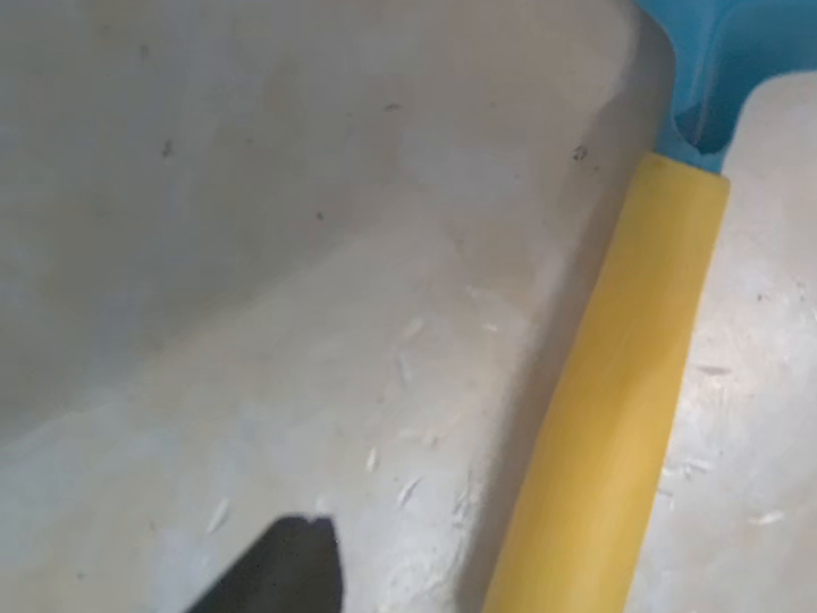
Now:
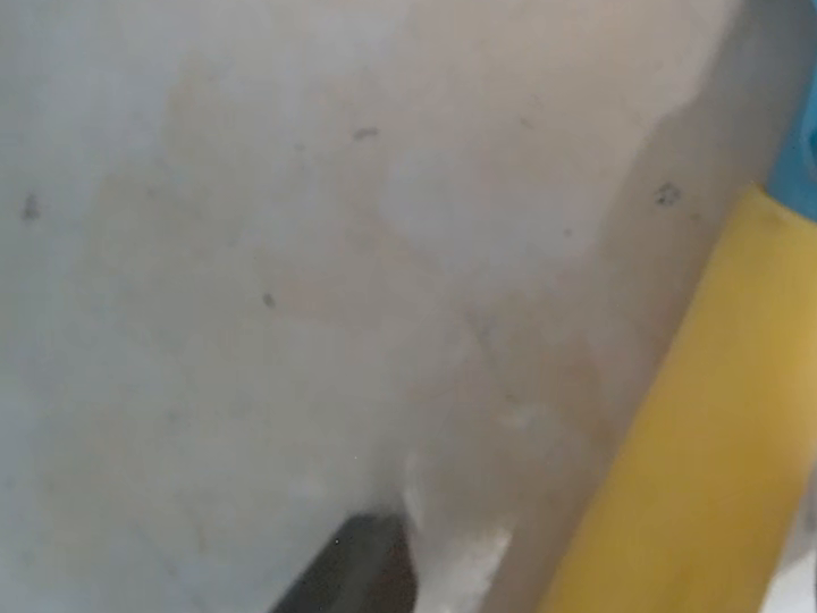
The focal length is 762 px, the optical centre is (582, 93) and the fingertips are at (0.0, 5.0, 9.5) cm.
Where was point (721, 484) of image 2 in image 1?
[642, 337]
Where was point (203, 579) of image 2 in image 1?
[255, 417]
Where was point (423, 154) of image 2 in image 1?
[427, 122]
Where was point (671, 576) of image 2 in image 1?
[616, 403]
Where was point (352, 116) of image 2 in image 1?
[383, 95]
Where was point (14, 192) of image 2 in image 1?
[157, 138]
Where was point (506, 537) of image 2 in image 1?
[472, 385]
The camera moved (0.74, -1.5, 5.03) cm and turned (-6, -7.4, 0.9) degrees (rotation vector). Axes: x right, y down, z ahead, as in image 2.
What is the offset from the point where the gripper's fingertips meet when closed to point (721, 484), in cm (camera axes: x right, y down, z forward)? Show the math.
Same point in image 1: (642, 337)
Lens distortion: small
With the camera's turn undone = (642, 337) rotated by (6, 7.4, -0.9) degrees = (743, 253)
Shift in y = 253 - 484 = -231 px
Pixels from centre = 253 - 93 = 160 px
Depth = (focal length × move down - pixels from centre × move ahead) / shift = (762 × (-1.5) - 160 × 5.03) / (-231) = (-1143 - 804.8) / (-231) = -1947.8 / (-231) = 8.4 cm
Right of the camera ≈ 1.5 cm
Down from the camera ≈ 4.0 cm
From the fingertips = (right, down, depth) - fingertips = (1.5, 4.0, 8.4) - (0.0, 5.0, 9.5) = (1.5, -1.0, -1.1) cm
Between the fingers? maybe
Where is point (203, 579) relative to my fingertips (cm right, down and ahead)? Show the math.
Same point in image 1: (255, 417)
Lens distortion: small
With the camera's turn undone = (255, 417) rotated by (6, 7.4, -0.9) degrees = (380, 319)
Shift in y = 319 - 579 = -260 px
Pixels from centre = 319 - 93 = 226 px
Depth = (focal length × move down - pixels from centre × move ahead) / shift = (762 × (-1.5) - 226 × 5.03) / (-260) = (-1143 - 1136.78) / (-260) = -2279.78 / (-260) = 8.8 cm
Right of the camera ≈ -4.4 cm
Down from the camera ≈ 5.2 cm
From the fingertips = (right, down, depth) - fingertips = (-4.4, 5.2, 8.8) - (0.0, 5.0, 9.5) = (-4.4, 0.2, -0.7) cm
Between the fingers? maybe
